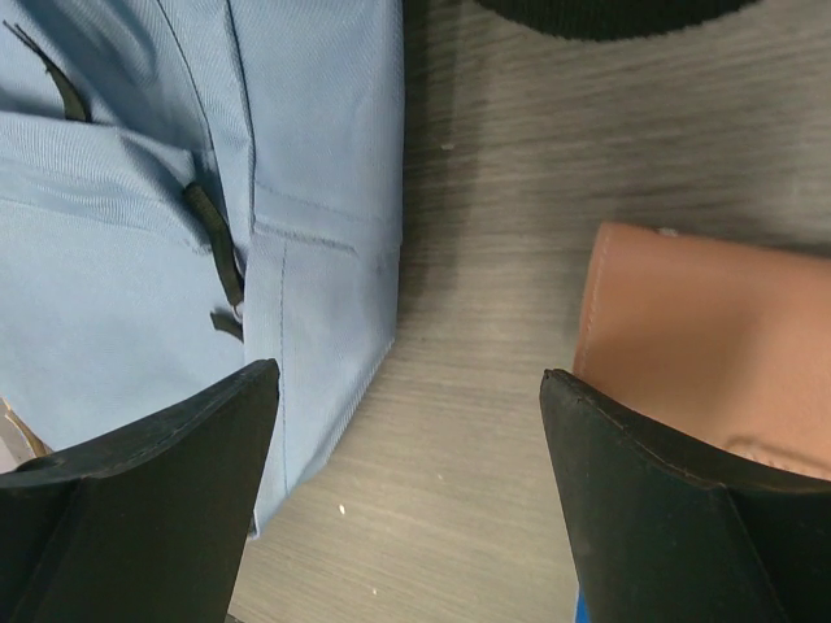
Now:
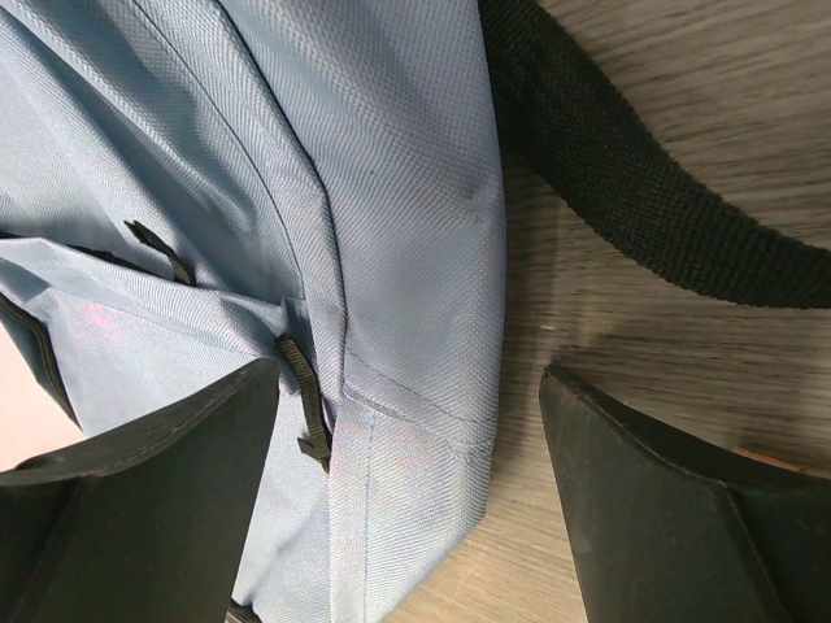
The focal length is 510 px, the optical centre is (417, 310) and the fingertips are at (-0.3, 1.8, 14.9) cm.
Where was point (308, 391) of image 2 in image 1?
[219, 241]
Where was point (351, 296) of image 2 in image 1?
[258, 122]
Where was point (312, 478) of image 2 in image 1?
[227, 353]
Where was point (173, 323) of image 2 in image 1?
[68, 185]
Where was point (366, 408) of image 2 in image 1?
[277, 239]
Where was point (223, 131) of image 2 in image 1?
out of view
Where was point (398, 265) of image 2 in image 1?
[301, 69]
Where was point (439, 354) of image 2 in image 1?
[343, 158]
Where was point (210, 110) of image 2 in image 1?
out of view
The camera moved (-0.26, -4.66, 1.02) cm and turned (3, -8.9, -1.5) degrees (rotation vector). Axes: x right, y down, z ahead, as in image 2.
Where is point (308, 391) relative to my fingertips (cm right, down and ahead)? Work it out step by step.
Match in image 1: (219, 241)
Lens distortion: small
Corrected for the turn = (219, 241) rotated by (-3, 8.9, 1.5) degrees = (308, 267)
Parallax in y = 267 − 391 = -124 px
Pixels from centre = 267 − 310 = -43 px
Depth = (focal length × move down − pixels from centre × move ahead) / parallax = (510 × (-4.66) − (-43) × 1.02) / (-124) = (-2376.6 − (-43.86)) / (-124) = -2332.74 / (-124) = 18.8 cm
Right of the camera = (x − centre x) × depth / focal length = (308 − 417) × 18.8 / 510 = -4.0 cm
Down from the camera = (y − centre y) × depth / focal length = (391 − 310) × 18.8 / 510 = 3.0 cm
From the fingertips = (right, down, depth) − fingertips = (-4.0, 3.0, 18.8) − (-0.3, 1.8, 14.9) = (-3.7, 1.2, 3.9) cm
Would closing now pinch that exact spot? no
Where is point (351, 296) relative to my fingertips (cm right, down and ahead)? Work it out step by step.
Match in image 1: (258, 122)
Lens distortion: small
Corrected for the turn = (258, 122) rotated by (-3, 8.9, 1.5) degrees = (348, 155)
Parallax in y = 155 − 296 = -141 px
Pixels from centre = 155 − 310 = -155 px
Depth = (focal length × move down − pixels from centre × move ahead) / parallax = (510 × (-4.66) − (-155) × 1.02) / (-141) = (-2376.6 − (-158.1)) / (-141) = -2218.5 / (-141) = 15.7 cm
Right of the camera = (x − centre x) × depth / focal length = (351 − 417) × 15.7 / 510 = -2.0 cm
Down from the camera = (y − centre y) × depth / focal length = (296 − 310) × 15.7 / 510 = -0.4 cm
From the fingertips = (right, down, depth) − fingertips = (-2.0, -0.4, 15.7) − (-0.3, 1.8, 14.9) = (-1.7, -2.2, 0.8) cm
Would closing now pinch that exact spot? no
